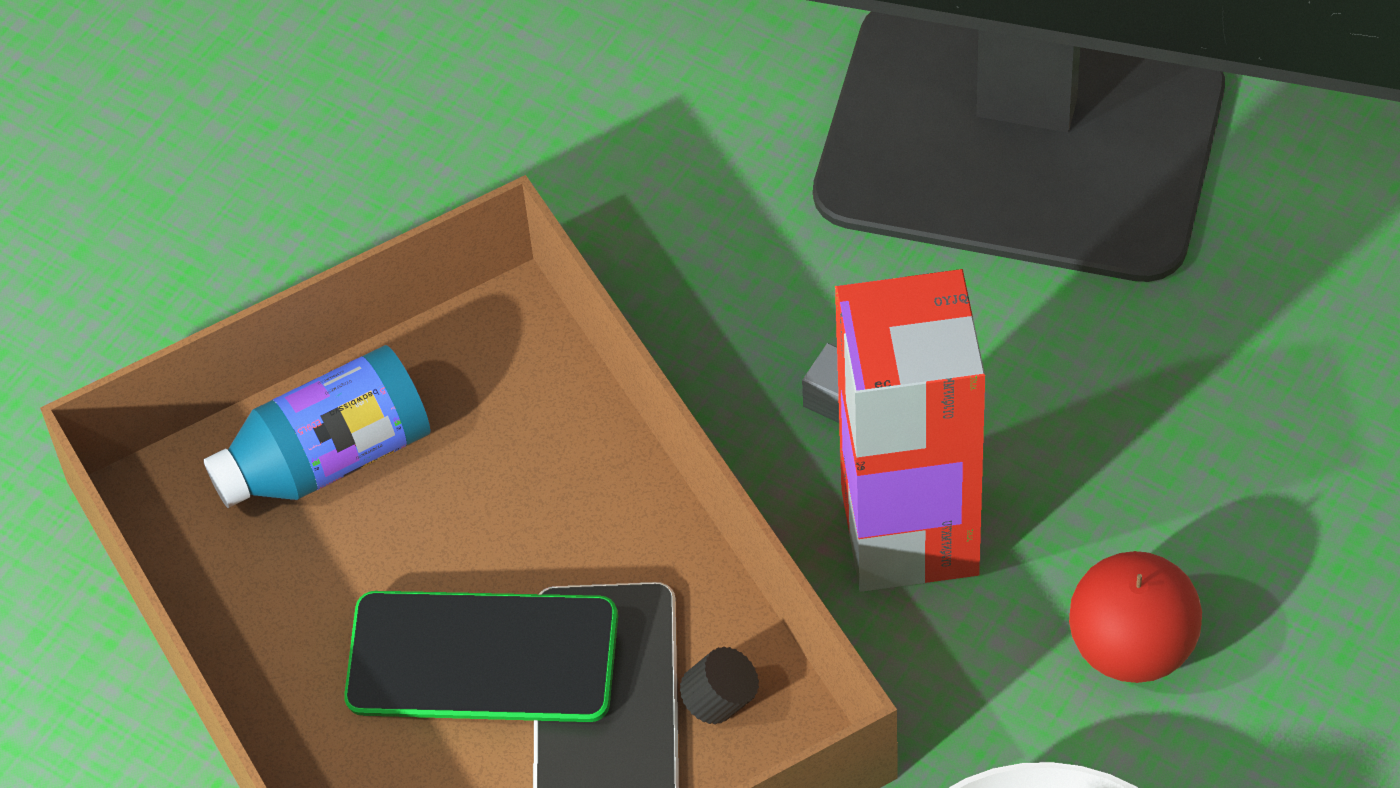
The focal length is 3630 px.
Prompt: Find the distance between the bottle at pixel (322,431) and the camera. Tell me briefly.
Response: Estimated at 2.0 m.

Prompt: What distance is the monitor at pixel (1068,117) from the camera at? Tell me briefly.
Response: Approximately 2.1 m.

Prompt: What depth would a depth sensor at the camera report for the phone at pixel (482,656)? Answer in a sentence.
Response: It's 1.9 m away.

Prompt: Now find how far the monitor at pixel (1068,117) is from the phone at pixel (482,656). Answer in a sentence.
Response: It's about 0.5 m.

Prompt: Does the cap at pixel (719,685) appear deeper in the image than point (444,65)? (Y/N)
Response: N

Prompt: depth of point (1119,21)
Tell me briefly.
Response: Depth: 2.0 m.

